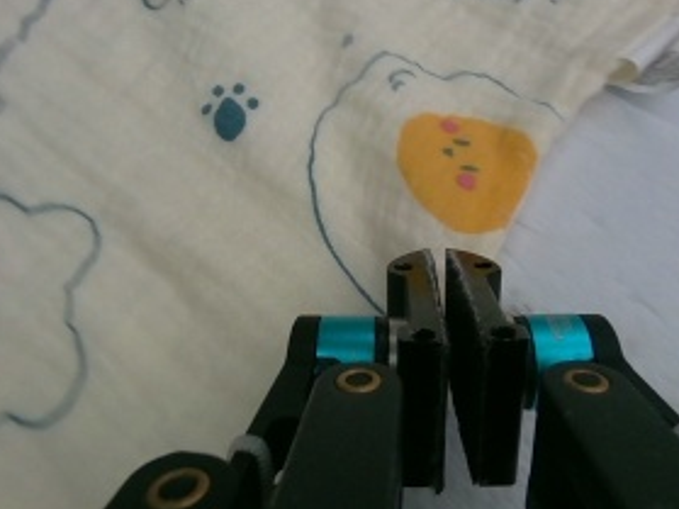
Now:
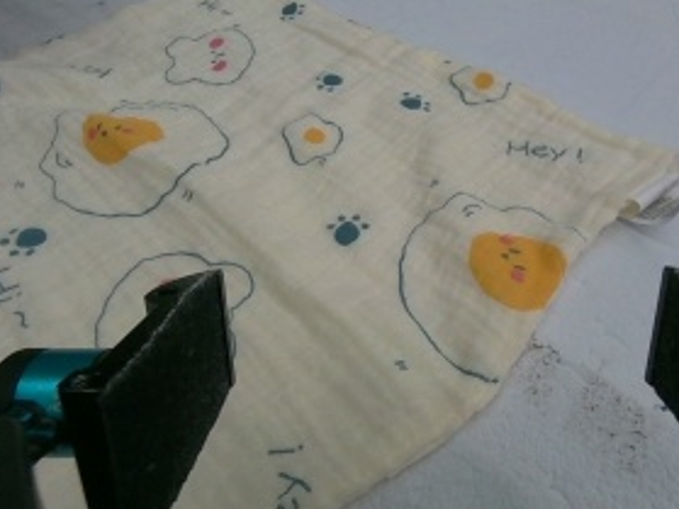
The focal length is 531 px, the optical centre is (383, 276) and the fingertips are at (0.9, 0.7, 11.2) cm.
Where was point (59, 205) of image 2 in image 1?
out of view
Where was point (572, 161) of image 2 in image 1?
[542, 2]
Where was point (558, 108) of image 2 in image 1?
out of view
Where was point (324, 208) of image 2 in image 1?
[193, 77]
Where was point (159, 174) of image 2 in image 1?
out of view
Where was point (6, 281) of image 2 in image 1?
out of view
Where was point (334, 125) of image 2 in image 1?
out of view
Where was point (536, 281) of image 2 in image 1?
[493, 187]
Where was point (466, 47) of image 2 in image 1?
out of view
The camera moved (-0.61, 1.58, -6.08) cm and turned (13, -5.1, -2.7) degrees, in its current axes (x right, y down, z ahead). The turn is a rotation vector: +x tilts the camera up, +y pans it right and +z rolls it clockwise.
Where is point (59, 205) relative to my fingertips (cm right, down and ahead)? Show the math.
Same point in image 1: out of view, so can't triangulate
Depth: about 21.0 cm
Right of the camera = (x - centre x) * depth / focal length = (59 - 383) * 21.0 / 531 = -12.8 cm
Down from the camera = (y - centre y) * depth / focal length = (205 - 276) * 21.0 / 531 = -2.8 cm
Offset = (right, down, depth) - fingertips = (-12.8, -2.8, 21.0) - (0.9, 0.7, 11.2) = (-13.7, -3.5, 9.8) cm
If I closed now, would that point be between the fingertips? no
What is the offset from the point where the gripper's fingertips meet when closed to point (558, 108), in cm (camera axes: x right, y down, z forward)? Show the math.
Same point in image 1: out of view, so can't triangulate
Depth: about 25.0 cm
Right of the camera = (x - centre x) * depth / focal length = (558 - 383) * 25.0 / 531 = 8.2 cm
Down from the camera = (y - centre y) * depth / focal length = (108 - 276) * 25.0 / 531 = -7.9 cm
Offset = (right, down, depth) - fingertips = (8.2, -7.9, 25.0) - (0.9, 0.7, 11.2) = (7.3, -8.6, 13.8) cm
If I closed now, would that point be between the fingertips? no
